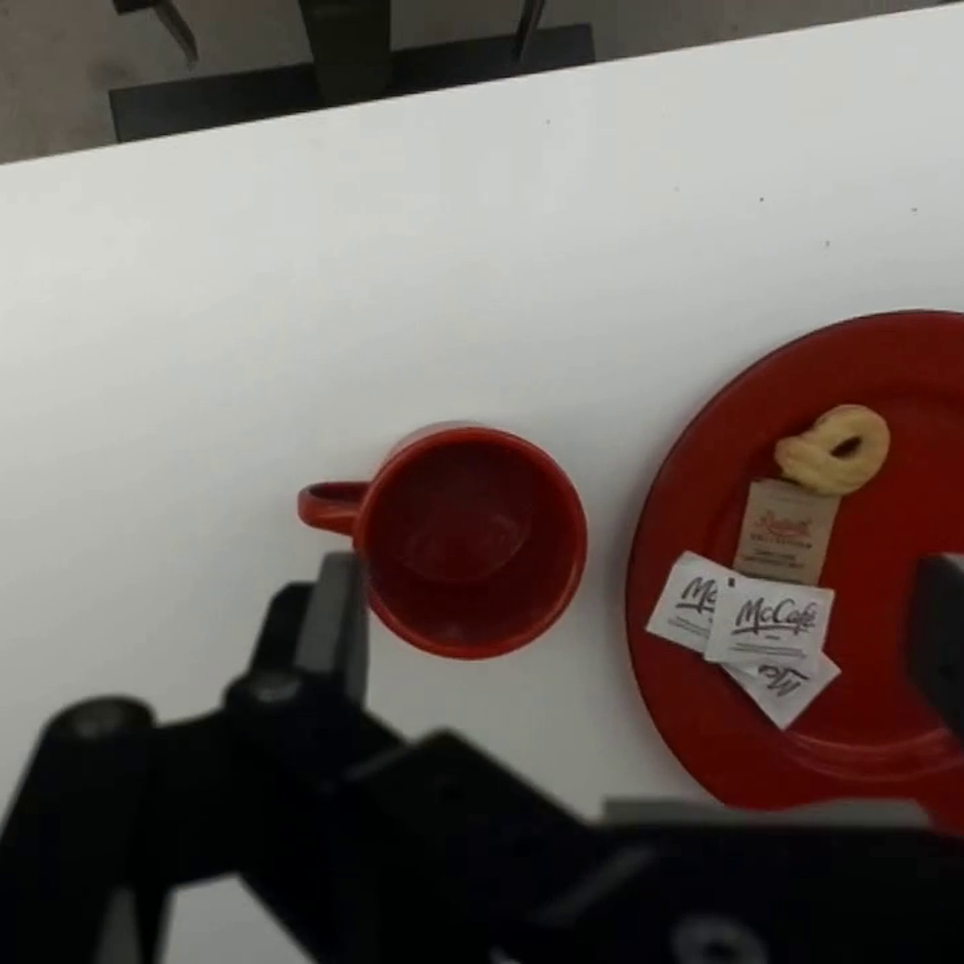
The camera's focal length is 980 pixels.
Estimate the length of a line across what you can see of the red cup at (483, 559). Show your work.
Physical size ≈ 9.5 cm
Edge pixels: (395, 448), (541, 632)
Apparent size = √((541 − 395)² + (632 − 448)²) = 235 px
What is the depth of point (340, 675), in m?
0.12
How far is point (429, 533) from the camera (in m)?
0.46
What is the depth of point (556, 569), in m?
0.41
